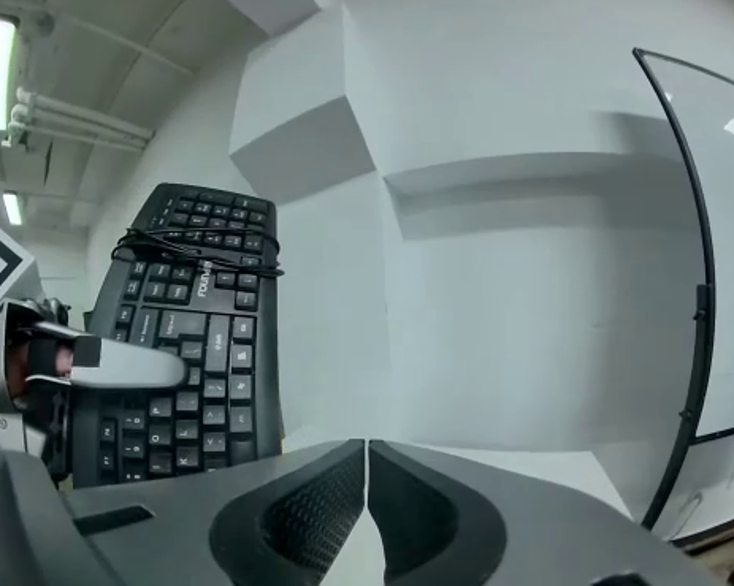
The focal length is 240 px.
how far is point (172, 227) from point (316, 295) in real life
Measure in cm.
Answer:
50.4
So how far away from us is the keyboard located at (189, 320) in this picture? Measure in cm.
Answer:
17.1
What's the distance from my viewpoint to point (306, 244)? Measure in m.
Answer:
0.713
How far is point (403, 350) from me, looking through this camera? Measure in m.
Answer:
0.686
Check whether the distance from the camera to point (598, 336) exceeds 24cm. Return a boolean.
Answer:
True
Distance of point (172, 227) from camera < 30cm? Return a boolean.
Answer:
True
